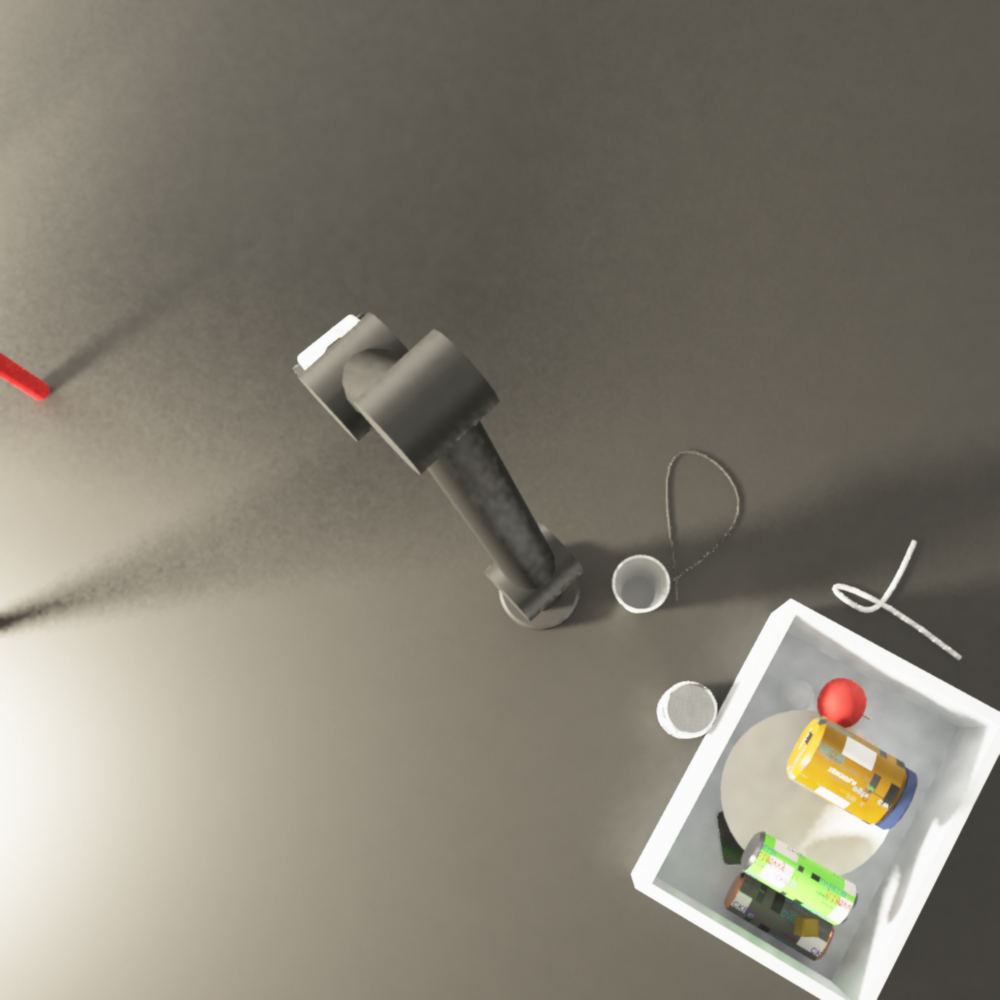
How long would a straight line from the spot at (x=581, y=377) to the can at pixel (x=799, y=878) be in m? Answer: about 0.75 meters
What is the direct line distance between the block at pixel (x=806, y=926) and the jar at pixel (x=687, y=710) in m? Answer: about 0.31 meters
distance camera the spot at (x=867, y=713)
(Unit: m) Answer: about 1.66 meters
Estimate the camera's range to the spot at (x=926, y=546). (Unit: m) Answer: about 1.70 meters
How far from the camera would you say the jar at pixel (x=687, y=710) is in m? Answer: about 1.54 meters
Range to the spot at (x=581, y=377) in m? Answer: about 1.78 meters
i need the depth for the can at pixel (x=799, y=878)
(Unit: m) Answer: about 1.46 meters
